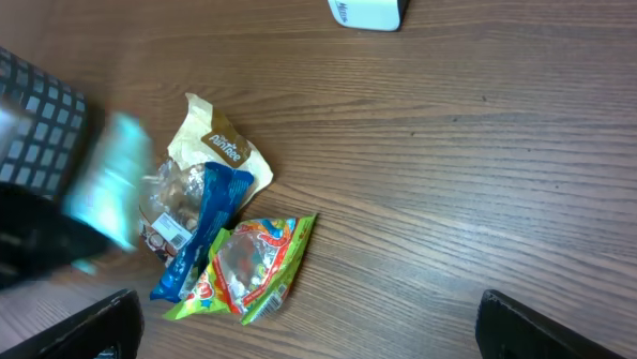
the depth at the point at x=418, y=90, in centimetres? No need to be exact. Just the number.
40
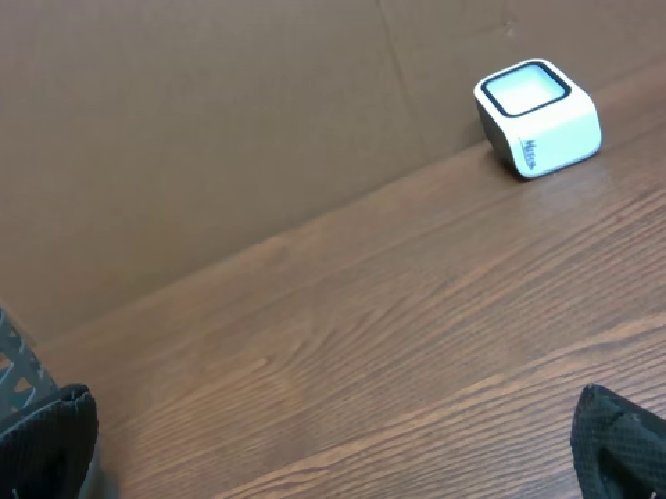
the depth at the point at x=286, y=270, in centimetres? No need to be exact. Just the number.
54
